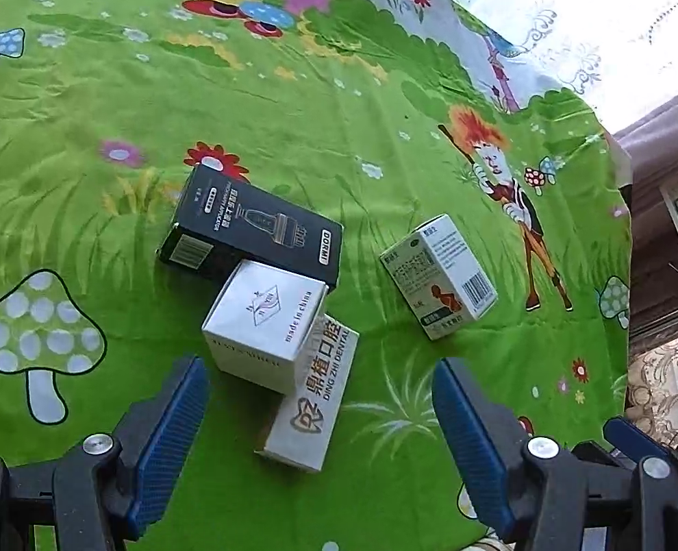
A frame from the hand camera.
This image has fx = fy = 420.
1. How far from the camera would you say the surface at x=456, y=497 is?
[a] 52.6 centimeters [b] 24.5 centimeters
[b]
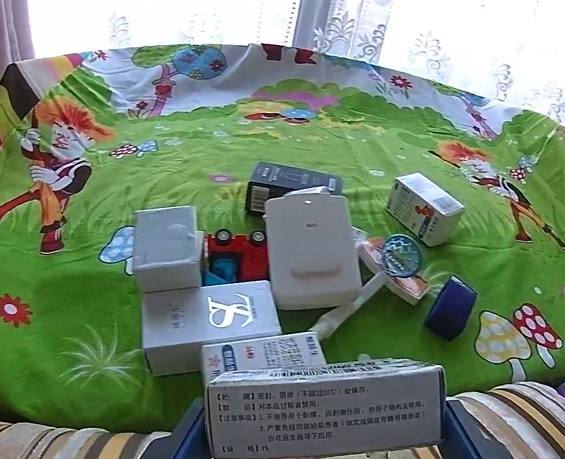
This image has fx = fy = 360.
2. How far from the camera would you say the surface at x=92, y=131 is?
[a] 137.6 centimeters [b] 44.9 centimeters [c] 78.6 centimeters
[b]
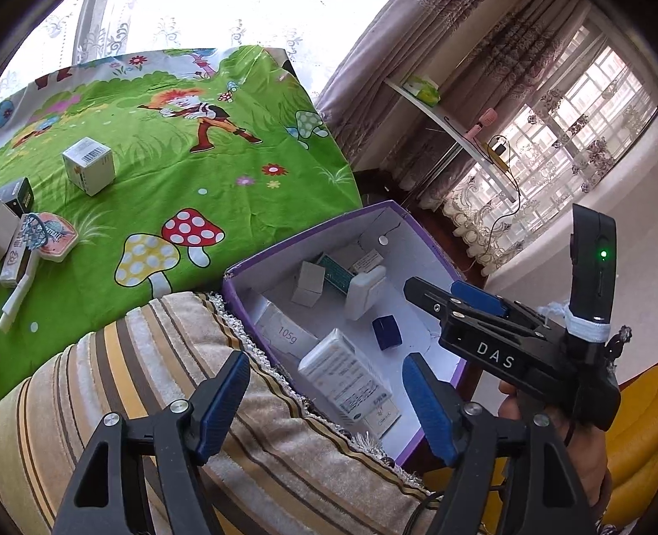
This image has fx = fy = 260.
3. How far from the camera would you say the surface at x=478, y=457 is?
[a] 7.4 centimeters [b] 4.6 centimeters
[b]
